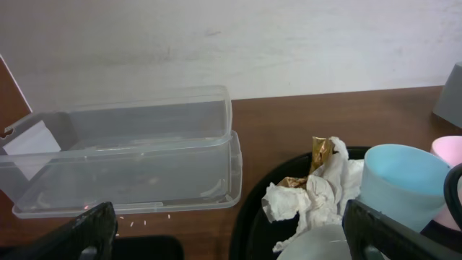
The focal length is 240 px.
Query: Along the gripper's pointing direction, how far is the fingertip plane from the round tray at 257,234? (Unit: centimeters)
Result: 11.3
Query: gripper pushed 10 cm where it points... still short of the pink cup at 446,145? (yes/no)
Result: yes
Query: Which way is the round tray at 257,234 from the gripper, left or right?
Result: right
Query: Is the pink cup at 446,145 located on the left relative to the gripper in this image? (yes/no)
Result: no
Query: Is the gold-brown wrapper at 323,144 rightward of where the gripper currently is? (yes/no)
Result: yes
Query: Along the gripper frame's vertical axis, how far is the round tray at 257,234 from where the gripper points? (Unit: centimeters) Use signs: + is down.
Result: 14.7
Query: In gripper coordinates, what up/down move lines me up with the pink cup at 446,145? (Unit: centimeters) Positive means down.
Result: 5.8
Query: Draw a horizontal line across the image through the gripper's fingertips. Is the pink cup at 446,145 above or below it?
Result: above
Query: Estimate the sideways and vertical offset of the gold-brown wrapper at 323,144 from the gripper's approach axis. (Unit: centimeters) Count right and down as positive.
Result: [12.3, 8.3]
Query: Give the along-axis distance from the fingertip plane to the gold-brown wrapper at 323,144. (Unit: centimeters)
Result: 20.3
